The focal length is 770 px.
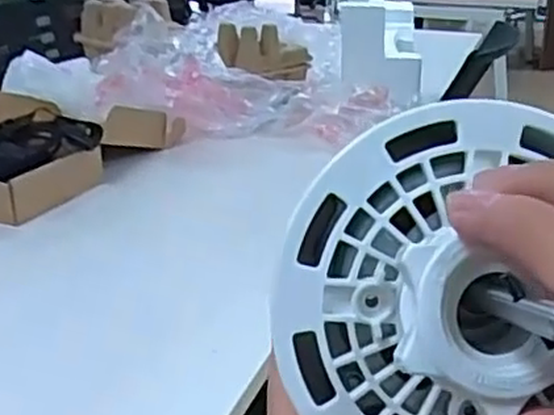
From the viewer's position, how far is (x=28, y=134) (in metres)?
1.349

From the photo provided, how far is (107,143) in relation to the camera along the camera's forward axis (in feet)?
4.314

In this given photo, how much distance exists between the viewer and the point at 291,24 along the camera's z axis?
1799 mm

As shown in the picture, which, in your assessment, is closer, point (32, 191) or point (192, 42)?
point (32, 191)

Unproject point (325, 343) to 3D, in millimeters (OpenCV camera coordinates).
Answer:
(14, 38, 214)

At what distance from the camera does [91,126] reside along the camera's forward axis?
1309mm

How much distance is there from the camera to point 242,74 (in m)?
1.550

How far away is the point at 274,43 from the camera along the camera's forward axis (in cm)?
166.5

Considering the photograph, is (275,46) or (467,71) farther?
(275,46)

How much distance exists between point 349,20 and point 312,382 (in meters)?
1.496

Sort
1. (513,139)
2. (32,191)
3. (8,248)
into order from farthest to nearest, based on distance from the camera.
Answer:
(8,248), (32,191), (513,139)

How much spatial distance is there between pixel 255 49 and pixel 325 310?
147.6 cm

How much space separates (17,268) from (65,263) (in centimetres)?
7.4

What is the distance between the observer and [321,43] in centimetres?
185.3

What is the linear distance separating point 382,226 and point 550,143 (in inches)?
2.15

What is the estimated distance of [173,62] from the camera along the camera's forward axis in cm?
149.6

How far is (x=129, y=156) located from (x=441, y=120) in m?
1.182

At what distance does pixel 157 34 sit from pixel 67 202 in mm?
542

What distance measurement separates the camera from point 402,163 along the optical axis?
21.4 centimetres

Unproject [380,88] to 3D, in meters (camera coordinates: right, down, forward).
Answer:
(0.225, -0.258, 1.649)

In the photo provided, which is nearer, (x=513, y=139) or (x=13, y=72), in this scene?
(x=513, y=139)

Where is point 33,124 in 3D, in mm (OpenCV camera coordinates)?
(-404, -139, 1351)

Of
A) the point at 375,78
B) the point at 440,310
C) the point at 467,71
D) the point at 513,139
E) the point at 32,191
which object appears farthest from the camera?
the point at 375,78
